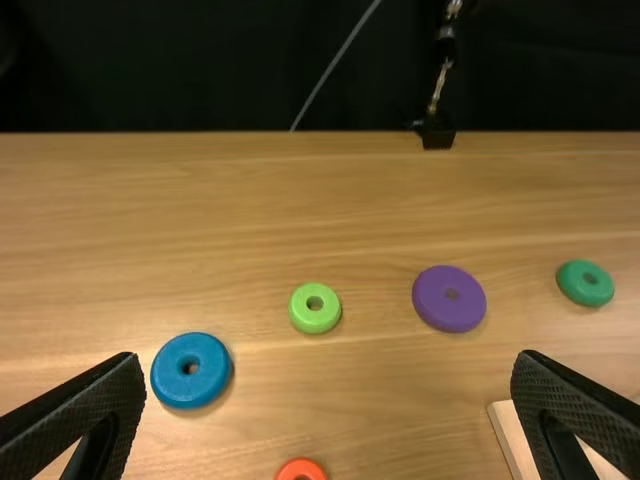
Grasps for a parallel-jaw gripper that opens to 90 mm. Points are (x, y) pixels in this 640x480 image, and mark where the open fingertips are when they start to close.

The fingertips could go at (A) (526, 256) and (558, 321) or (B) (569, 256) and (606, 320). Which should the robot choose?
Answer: B

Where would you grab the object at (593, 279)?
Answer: [[551, 263], [614, 311]]

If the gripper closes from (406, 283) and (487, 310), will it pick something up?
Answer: Yes

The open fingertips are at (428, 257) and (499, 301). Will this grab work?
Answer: No

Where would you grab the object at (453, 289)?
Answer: [[409, 280], [486, 324]]

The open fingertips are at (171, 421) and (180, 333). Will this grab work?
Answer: Yes

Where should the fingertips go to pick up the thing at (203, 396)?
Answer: [[143, 398], [239, 350]]

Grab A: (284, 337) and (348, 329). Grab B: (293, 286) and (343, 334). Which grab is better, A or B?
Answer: B

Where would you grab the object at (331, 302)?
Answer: [[279, 308], [350, 317]]

